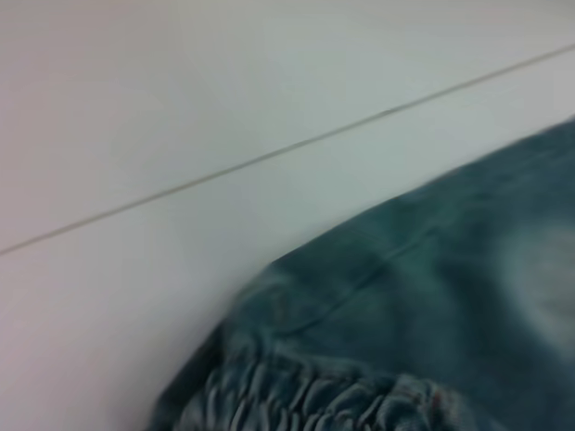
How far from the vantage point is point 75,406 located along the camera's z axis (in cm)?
29.3

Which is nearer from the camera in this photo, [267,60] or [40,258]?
[40,258]

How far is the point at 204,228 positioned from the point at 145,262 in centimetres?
4.9

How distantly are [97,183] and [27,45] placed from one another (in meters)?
0.194

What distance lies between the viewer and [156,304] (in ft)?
1.129

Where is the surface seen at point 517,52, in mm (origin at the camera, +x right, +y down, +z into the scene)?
(268, -190, 668)

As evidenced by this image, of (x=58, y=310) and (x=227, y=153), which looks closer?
(x=58, y=310)

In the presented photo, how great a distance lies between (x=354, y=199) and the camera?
43.9 centimetres

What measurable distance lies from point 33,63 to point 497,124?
16.90 inches

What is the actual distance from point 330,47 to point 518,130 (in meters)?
0.208

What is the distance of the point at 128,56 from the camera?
0.526 m

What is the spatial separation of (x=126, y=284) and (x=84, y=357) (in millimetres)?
53

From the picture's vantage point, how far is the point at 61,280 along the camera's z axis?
346 millimetres

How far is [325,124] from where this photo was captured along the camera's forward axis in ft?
1.656

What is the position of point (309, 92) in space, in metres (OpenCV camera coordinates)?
(0.021, -0.117, 0.537)

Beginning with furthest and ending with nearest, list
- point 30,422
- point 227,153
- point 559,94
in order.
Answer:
point 559,94 → point 227,153 → point 30,422

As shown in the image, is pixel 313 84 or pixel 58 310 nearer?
pixel 58 310

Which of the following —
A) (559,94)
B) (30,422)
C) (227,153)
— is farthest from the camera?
(559,94)

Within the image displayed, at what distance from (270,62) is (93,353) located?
1.145 ft

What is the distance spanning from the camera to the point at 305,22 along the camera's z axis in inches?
24.87

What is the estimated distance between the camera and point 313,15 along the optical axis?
0.648 meters

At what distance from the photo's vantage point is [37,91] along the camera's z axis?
0.469 metres

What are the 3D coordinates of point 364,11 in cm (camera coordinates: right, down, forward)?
(9.1, -24.2, 67.6)
